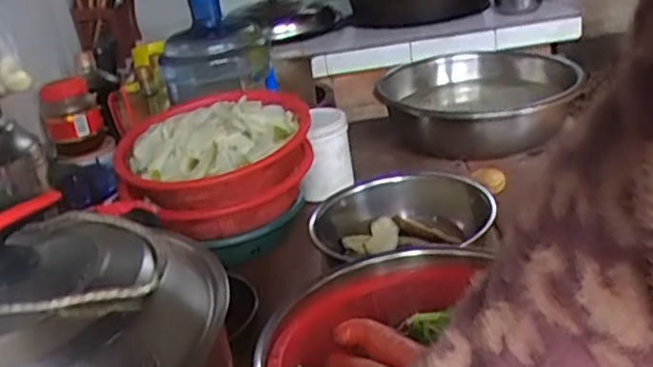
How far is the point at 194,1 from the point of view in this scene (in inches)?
43.50

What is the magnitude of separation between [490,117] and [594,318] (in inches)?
36.53

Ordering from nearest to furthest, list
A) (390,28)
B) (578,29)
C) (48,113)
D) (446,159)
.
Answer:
(48,113) → (446,159) → (578,29) → (390,28)

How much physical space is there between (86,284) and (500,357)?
0.323 m

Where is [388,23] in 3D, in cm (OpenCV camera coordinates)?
(20.3, -52.4, 220.1)

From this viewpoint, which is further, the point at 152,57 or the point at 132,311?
the point at 152,57

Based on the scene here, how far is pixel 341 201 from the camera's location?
0.947 m

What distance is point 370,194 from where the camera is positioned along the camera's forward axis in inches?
37.81

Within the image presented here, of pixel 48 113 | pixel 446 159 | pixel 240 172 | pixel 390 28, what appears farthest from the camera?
pixel 390 28

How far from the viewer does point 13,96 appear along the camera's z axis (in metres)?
0.779

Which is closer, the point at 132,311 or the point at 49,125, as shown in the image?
the point at 132,311

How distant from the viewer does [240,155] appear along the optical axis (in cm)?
90.3

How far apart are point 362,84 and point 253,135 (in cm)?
131.8

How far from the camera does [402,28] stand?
2.213m

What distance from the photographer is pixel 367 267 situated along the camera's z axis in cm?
74.0

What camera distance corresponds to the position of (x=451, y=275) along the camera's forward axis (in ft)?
2.427

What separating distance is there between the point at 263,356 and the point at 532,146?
2.226 feet

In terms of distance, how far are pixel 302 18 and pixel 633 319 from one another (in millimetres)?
2181

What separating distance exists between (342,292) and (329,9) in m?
1.806

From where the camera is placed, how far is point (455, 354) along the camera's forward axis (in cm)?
28.3

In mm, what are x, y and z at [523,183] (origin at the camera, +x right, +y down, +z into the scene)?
(322, -1, 1104)

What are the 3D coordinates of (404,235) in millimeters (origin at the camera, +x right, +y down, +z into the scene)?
(106, 71, 922)
